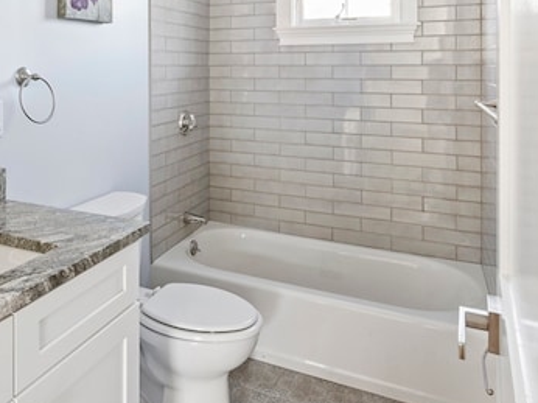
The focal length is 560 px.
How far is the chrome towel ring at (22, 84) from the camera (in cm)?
203.7
